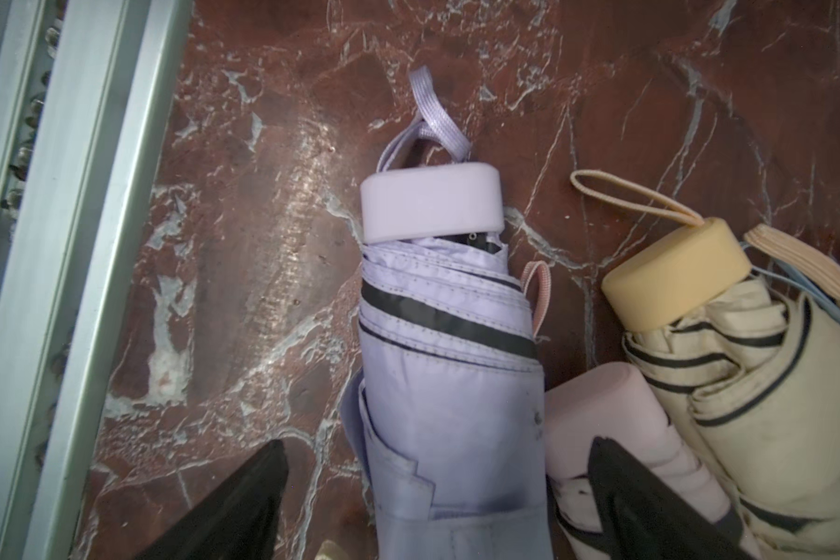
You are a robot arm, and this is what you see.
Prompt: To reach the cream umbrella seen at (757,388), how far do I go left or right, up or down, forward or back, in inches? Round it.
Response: right by 4 inches; up by 0 inches; forward by 1 inch

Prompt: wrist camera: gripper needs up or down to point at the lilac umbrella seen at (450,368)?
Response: up

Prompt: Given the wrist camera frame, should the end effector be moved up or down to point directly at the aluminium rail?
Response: up

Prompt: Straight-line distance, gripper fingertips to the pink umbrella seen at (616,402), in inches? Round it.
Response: 3 inches

